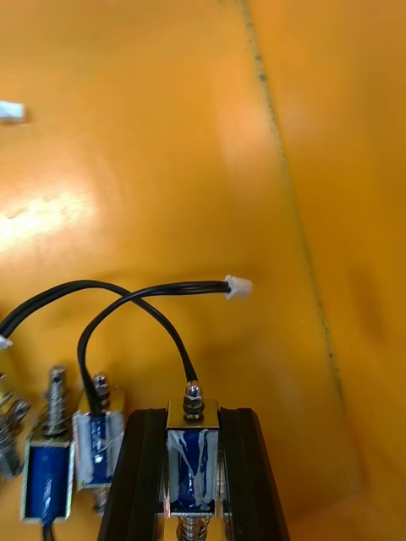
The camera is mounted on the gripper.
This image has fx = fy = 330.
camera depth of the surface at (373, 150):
7.9 cm
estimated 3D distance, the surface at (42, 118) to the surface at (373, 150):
9.5 cm
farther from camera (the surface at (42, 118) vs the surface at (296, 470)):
The surface at (296, 470)
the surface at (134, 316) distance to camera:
11.5 cm
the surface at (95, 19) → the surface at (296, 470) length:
17.8 cm
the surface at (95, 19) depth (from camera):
10.1 cm
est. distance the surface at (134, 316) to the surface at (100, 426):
3.6 cm
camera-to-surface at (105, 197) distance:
10.8 cm
